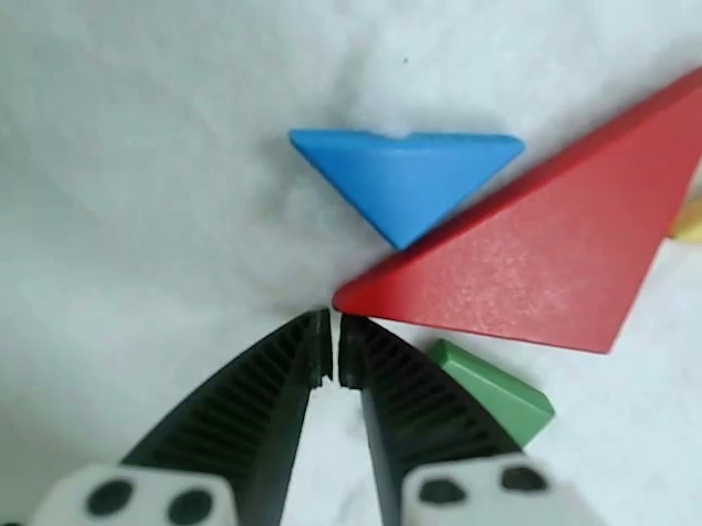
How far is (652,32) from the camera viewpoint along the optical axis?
3.97 inches

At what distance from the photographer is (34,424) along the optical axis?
0.137m

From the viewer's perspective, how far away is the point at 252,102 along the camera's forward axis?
106 mm

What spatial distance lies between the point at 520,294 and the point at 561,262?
0.011 metres

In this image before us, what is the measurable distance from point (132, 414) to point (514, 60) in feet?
0.424

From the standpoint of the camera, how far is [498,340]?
12.9cm

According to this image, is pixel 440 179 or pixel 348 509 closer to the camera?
pixel 440 179

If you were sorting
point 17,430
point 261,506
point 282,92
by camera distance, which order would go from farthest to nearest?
1. point 17,430
2. point 282,92
3. point 261,506

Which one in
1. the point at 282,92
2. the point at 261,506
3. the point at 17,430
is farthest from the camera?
the point at 17,430

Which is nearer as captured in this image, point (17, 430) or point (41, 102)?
point (41, 102)

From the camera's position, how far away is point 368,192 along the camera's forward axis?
0.103 meters

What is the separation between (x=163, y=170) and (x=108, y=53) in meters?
0.025

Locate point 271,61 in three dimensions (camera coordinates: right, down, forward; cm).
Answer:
(-1.6, -4.1, 10.3)

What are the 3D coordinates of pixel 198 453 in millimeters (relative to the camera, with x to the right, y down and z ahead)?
(-26, 32, 86)

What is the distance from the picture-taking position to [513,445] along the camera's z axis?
0.085 meters

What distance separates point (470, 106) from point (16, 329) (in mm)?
122

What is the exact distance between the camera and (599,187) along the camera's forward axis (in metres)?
0.105

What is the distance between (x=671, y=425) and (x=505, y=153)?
0.325ft

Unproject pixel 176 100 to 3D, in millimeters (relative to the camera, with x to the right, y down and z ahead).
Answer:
(-37, -34, 106)

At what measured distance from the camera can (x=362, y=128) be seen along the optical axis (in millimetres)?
108

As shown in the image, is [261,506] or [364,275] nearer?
[261,506]

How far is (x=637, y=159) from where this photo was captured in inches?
4.04

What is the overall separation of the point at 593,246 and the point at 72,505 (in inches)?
4.23
